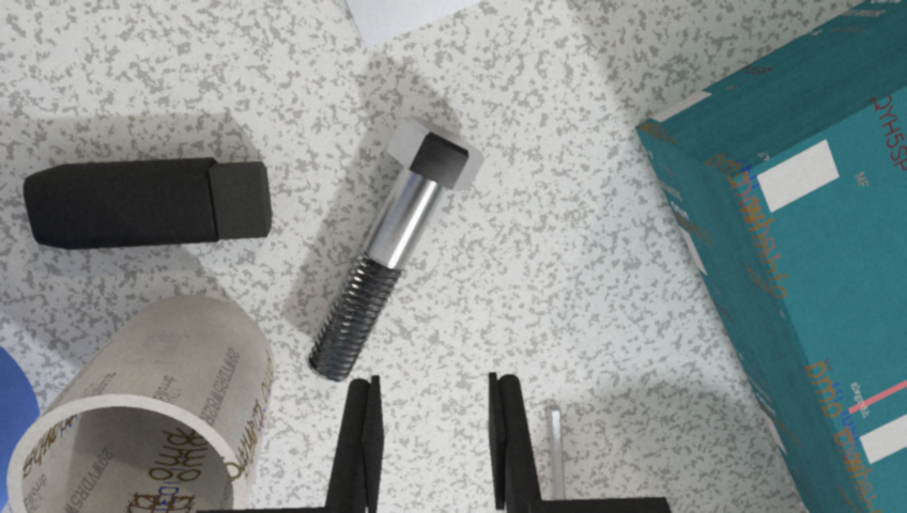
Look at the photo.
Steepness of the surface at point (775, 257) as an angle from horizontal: 0 deg
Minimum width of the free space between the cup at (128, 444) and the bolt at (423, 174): 0.9 centimeters
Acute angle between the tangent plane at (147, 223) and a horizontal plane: 0 deg
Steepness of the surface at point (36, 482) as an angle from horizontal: 90 deg
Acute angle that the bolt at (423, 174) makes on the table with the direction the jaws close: 61 deg
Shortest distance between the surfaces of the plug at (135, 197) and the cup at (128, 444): 1.6 centimeters
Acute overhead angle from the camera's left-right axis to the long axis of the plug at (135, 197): 2 deg
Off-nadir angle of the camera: 20 deg
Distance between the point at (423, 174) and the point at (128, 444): 10.0 centimeters
